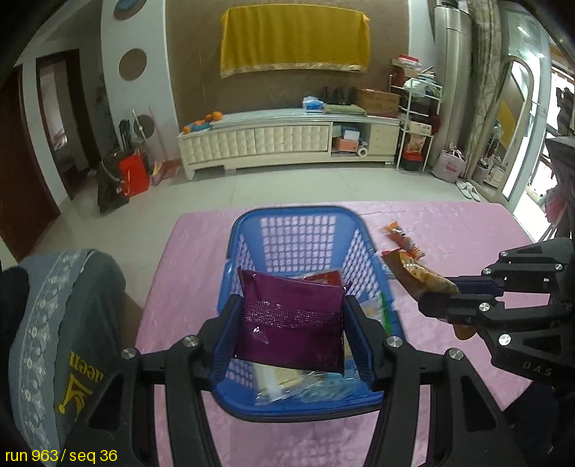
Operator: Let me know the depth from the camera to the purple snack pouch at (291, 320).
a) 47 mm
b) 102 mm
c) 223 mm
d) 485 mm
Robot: b
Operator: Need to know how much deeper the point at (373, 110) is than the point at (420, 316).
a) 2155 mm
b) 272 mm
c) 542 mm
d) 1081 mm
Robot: d
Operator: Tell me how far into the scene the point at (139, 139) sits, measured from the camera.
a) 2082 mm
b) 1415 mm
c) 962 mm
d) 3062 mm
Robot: b
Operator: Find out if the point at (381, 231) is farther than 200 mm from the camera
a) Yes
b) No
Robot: a
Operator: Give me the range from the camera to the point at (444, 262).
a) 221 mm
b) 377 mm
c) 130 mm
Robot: b
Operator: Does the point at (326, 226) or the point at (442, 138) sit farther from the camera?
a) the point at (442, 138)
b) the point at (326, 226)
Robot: a
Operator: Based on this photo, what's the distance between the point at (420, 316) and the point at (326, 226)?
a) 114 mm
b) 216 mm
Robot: b
